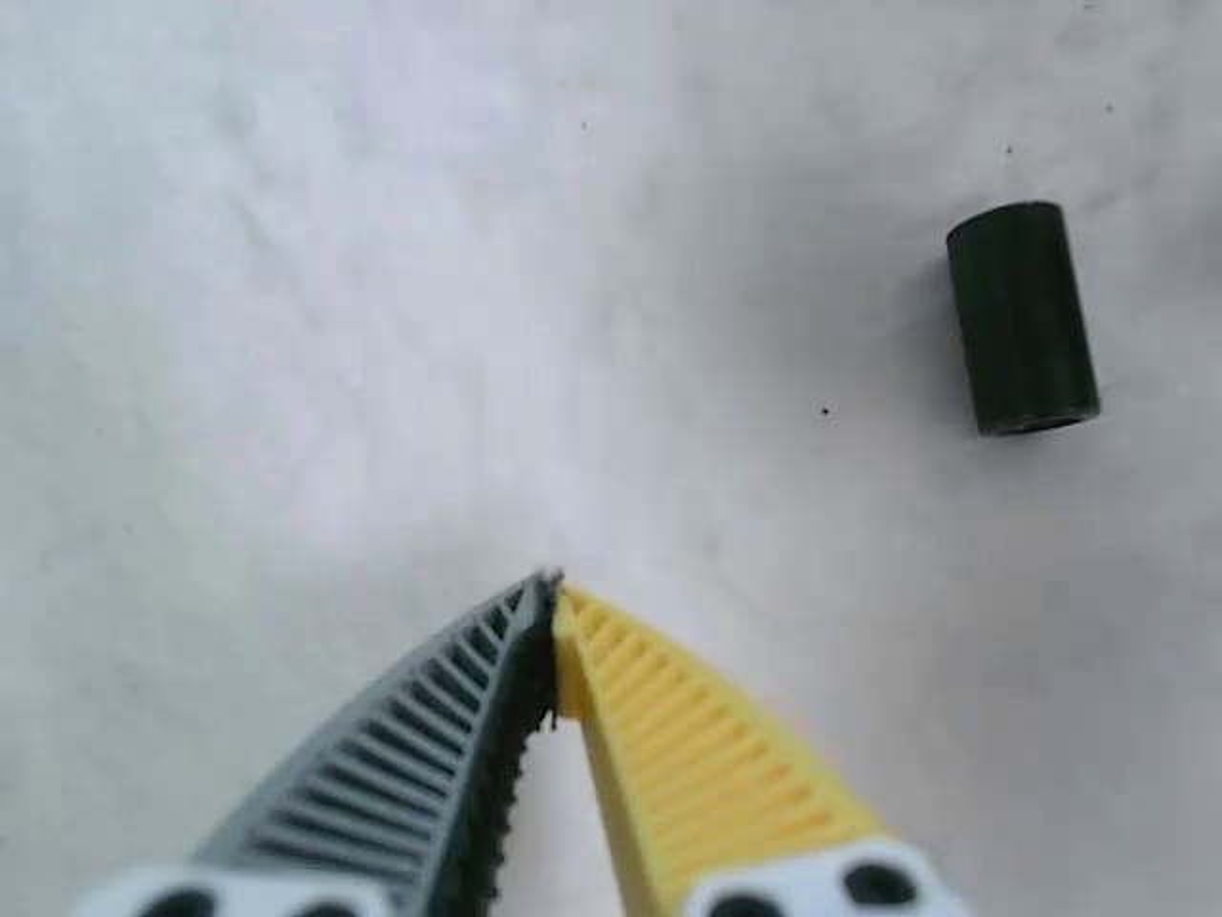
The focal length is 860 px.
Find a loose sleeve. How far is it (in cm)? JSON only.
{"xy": [1022, 316], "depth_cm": 14.0}
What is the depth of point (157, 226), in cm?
17.4
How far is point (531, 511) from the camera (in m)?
0.15
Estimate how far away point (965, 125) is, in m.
0.16
